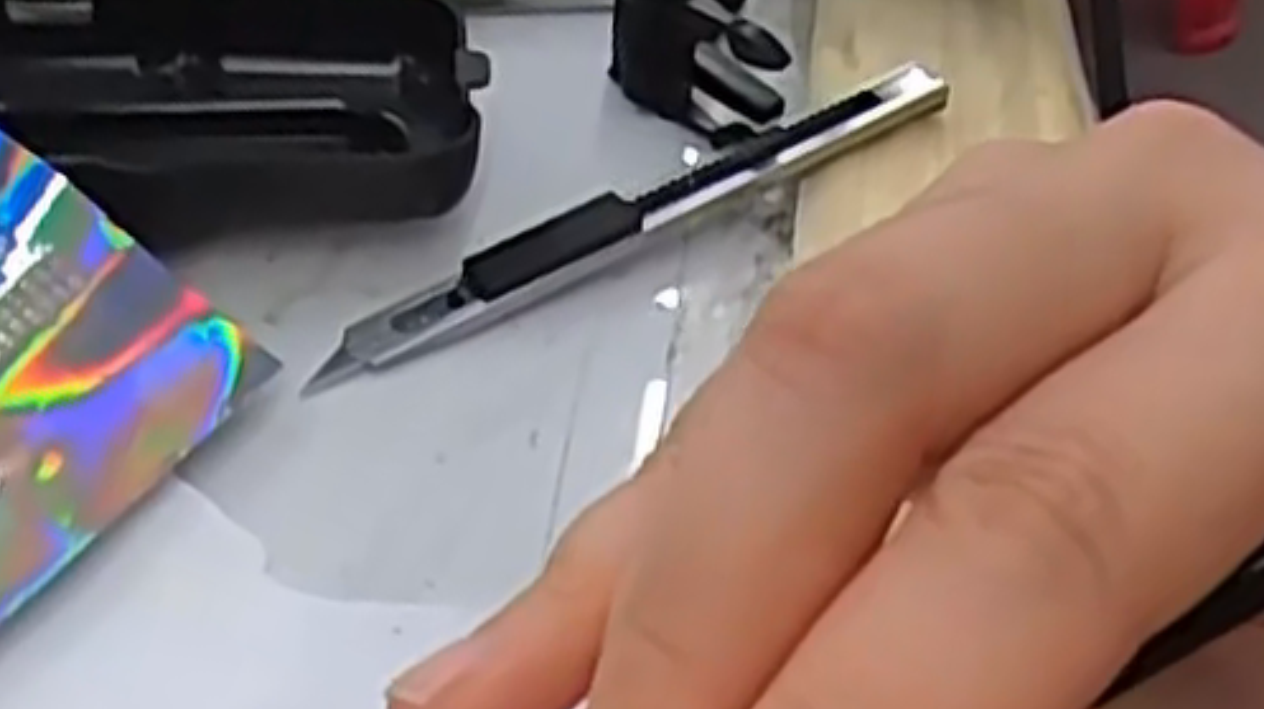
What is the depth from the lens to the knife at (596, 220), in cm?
30.5
